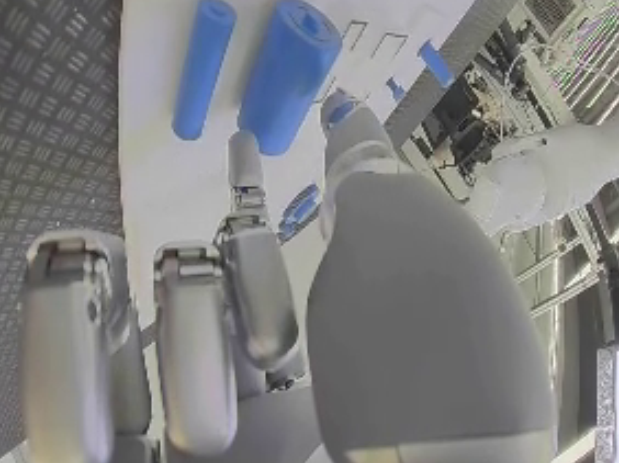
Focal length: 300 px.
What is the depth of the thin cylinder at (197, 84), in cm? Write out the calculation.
Actual span ≈ 4.9 cm
Edge pixels: (184, 139), (219, 1)
Apparent span = √((219 - 184)² + (139 - 1)²) = 142 px
Distance from the camera = focal length × actual span / apparent span = 300 × 4.9 / 142 = 10.4 cm
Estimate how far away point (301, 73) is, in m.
0.121
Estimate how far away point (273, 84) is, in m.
0.125
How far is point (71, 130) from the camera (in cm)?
9.3
